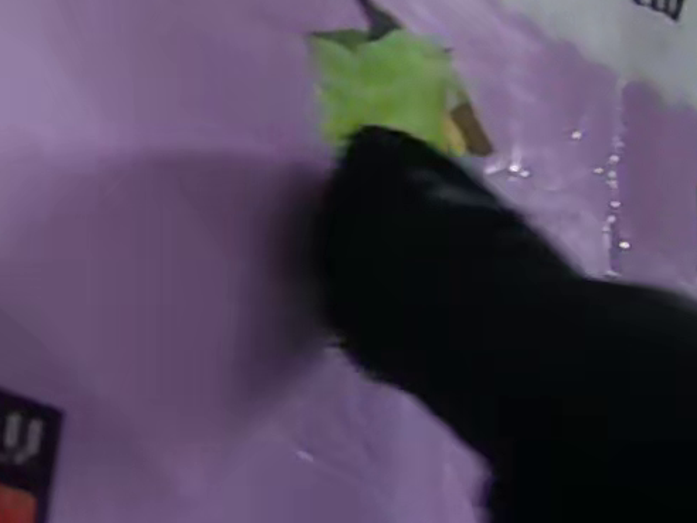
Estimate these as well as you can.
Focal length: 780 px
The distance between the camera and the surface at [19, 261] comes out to 0.084 m.
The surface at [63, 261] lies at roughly 0.087 m from the camera.
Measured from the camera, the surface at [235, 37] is 0.110 m away.
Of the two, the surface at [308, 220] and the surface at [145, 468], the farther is the surface at [308, 220].
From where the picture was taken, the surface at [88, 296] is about 0.089 m away.
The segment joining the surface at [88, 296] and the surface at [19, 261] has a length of 0.009 m.
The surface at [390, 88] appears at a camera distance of 0.125 m.
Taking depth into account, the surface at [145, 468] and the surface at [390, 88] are 0.070 m apart.
